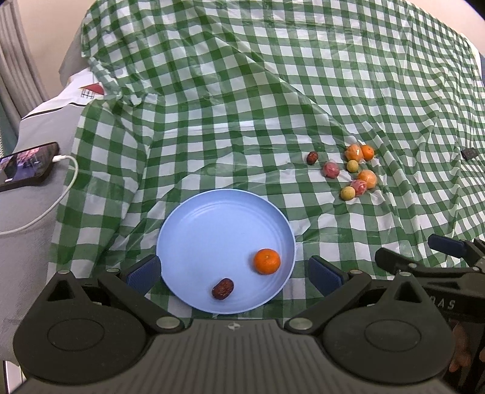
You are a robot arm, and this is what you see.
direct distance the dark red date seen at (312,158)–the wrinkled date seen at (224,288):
30.3 centimeters
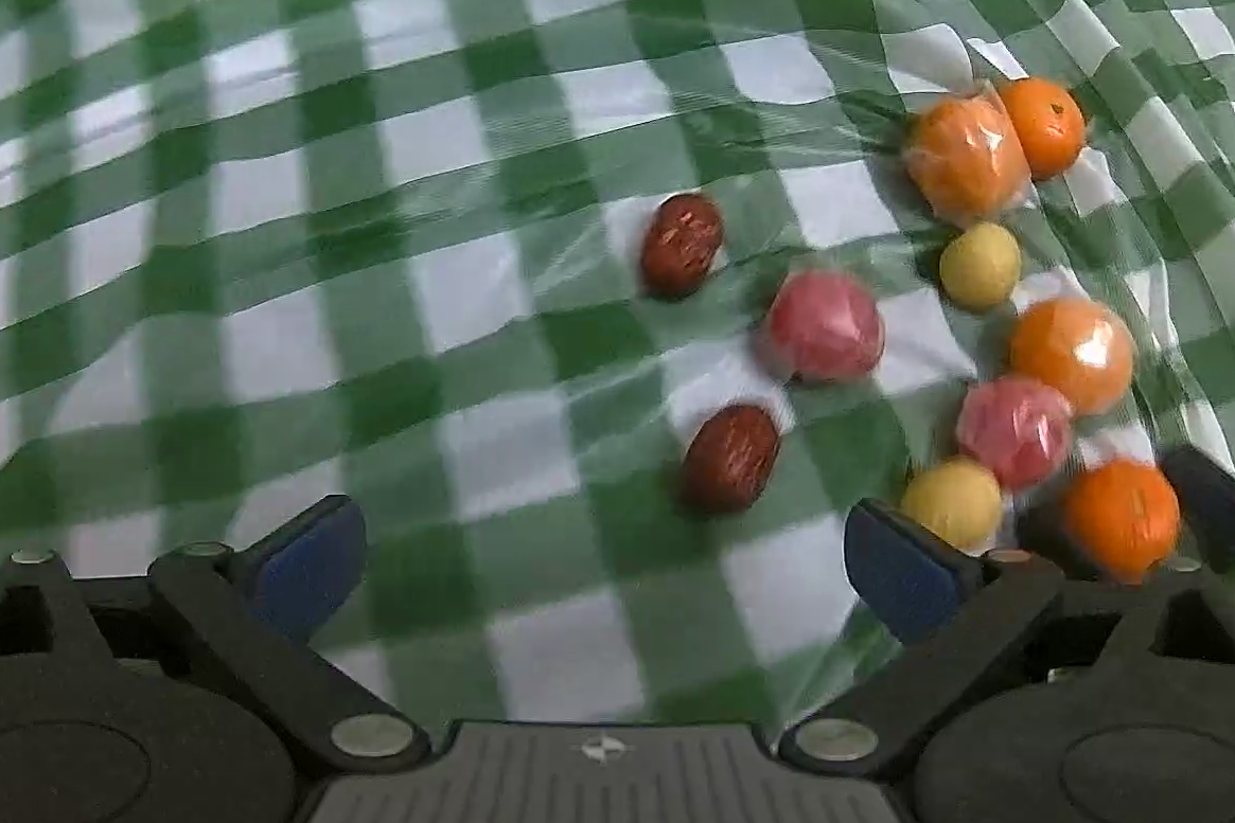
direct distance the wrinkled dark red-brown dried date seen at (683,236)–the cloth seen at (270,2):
18.2 centimeters
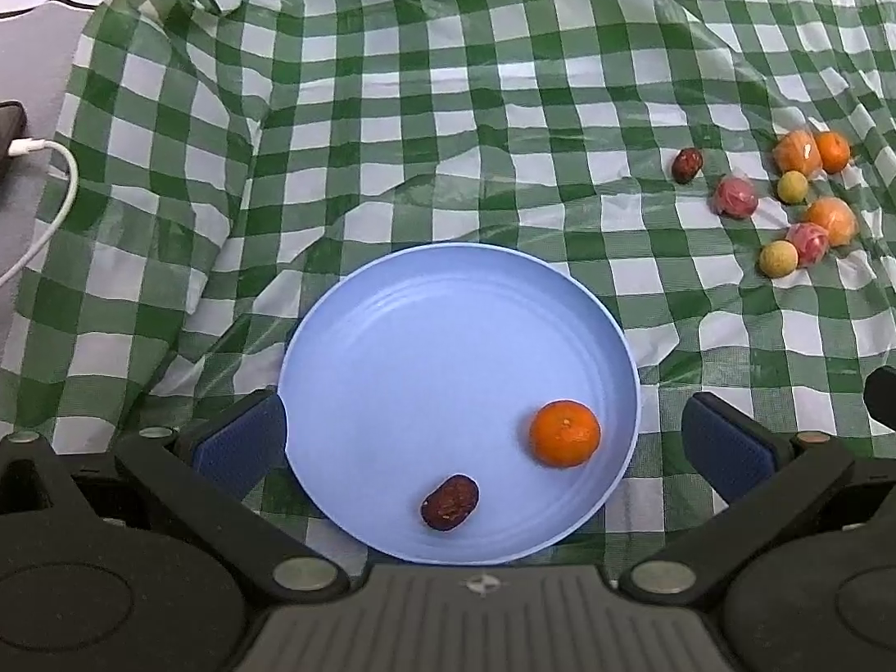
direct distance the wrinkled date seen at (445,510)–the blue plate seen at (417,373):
8.8 centimeters
